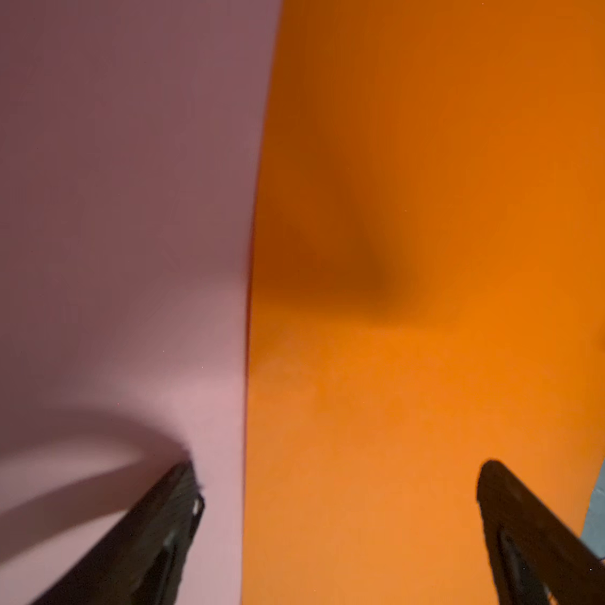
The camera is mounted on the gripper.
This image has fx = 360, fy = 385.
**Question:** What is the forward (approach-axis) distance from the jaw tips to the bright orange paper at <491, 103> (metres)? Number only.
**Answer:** 0.055

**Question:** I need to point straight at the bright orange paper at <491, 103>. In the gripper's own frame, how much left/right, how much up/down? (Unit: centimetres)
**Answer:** 4.5 to the right, then 8.4 up

